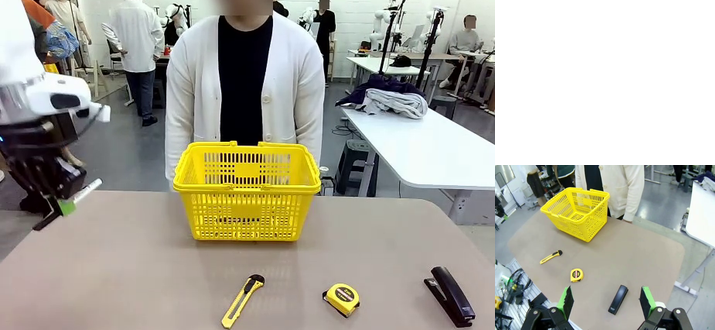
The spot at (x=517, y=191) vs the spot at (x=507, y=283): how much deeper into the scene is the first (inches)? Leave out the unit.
87.7
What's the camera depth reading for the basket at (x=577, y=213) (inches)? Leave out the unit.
32.9
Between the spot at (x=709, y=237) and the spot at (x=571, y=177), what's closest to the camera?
spot at (x=709, y=237)
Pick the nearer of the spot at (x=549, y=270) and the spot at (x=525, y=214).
spot at (x=549, y=270)
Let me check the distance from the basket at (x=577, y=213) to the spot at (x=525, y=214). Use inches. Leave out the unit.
117.4
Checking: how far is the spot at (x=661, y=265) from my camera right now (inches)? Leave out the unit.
20.9
